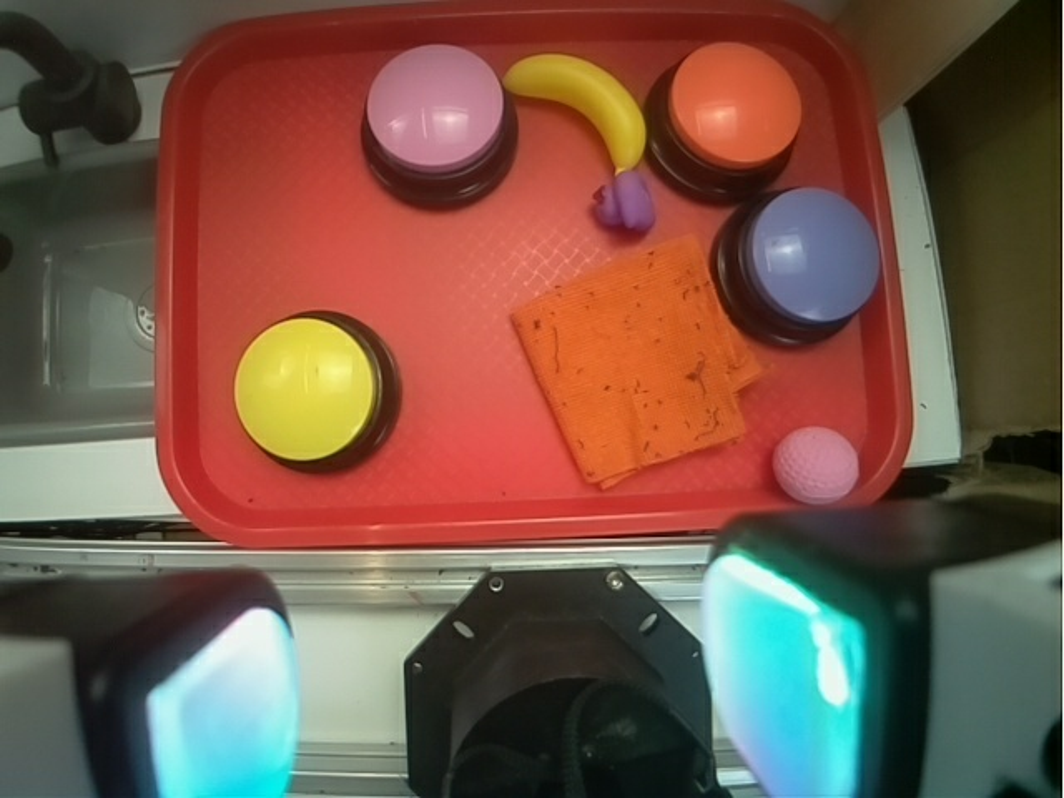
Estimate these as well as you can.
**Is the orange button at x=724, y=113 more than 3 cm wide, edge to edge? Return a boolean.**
true

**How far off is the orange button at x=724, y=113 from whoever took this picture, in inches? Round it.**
~11 in

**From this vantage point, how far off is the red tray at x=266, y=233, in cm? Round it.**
~31 cm

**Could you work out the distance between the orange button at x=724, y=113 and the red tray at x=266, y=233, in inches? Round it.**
~10 in

